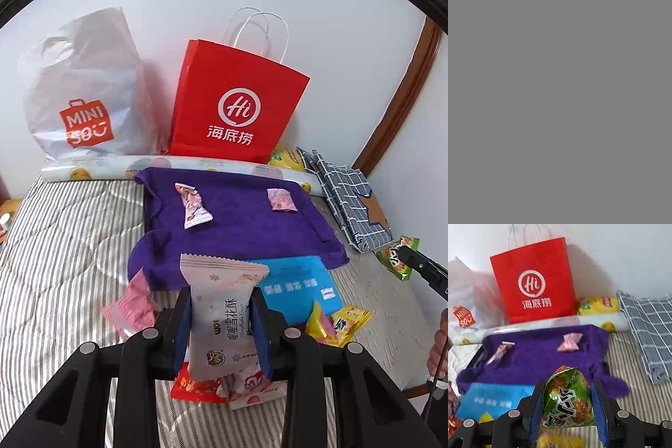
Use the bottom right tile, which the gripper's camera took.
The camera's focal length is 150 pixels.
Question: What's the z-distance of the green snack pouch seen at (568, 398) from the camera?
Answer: Approximately 9.8 cm.

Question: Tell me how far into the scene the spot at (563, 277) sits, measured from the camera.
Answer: Approximately 39.9 cm.

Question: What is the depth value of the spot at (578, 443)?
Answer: Approximately 18.5 cm.

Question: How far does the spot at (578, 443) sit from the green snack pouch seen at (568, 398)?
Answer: Approximately 14.6 cm.

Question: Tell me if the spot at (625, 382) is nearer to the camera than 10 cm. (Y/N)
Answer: N.

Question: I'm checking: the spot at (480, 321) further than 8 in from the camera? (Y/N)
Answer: Y.

